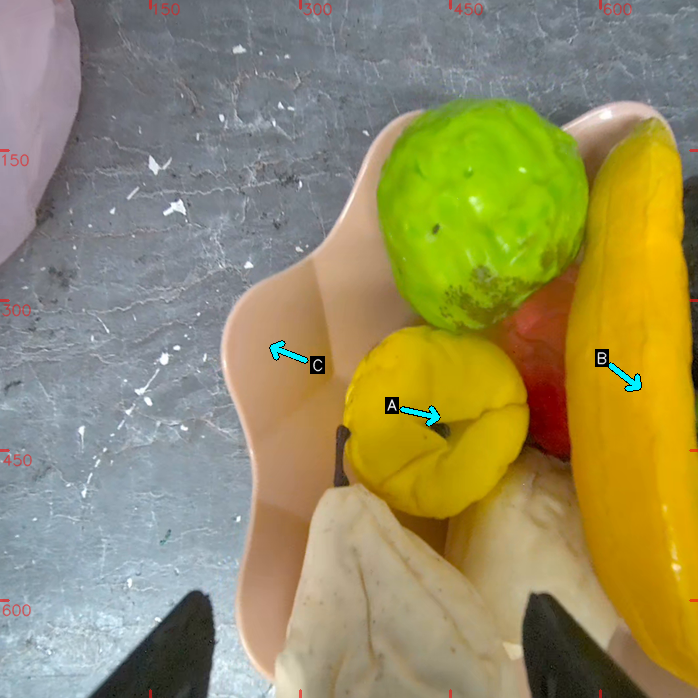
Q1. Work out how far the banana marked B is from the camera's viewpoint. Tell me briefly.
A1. Close to 5.0 inches.

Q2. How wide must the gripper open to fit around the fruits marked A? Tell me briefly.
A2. roughly 2.5 inches

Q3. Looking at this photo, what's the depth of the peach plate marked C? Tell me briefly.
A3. About 6.4 inches.

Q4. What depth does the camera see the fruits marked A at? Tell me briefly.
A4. 5.8 inches from the camera.

